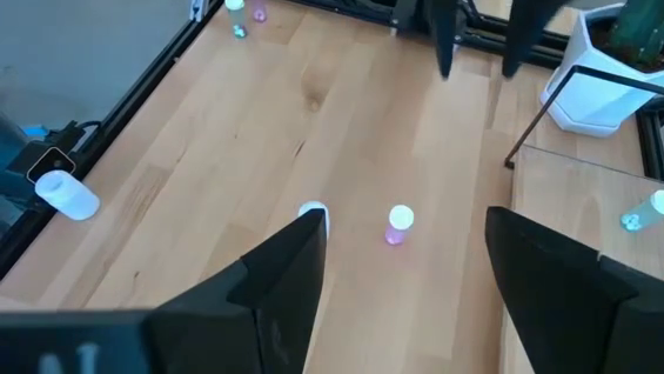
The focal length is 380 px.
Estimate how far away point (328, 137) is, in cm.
53.0
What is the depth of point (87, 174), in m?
0.467
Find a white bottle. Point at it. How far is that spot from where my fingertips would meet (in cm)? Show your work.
Where the fingertips would meet: pixel (412, 222), depth ≈ 10.9 cm
White bottle: pixel (59, 187), depth ≈ 39.2 cm
Forward = object depth - fingertip depth = 39.2 - 10.9 = 28.3 cm
Right of the fingertips ≈ -34.0 cm
Down from the fingertips ≈ 1.2 cm
Straight-line distance = sqrt(forward^2 + right^2 + down^2) = sqrt(28.3^2 + (-34.0)^2 + 1.2^2) = 44.3 cm
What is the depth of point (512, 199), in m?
0.462
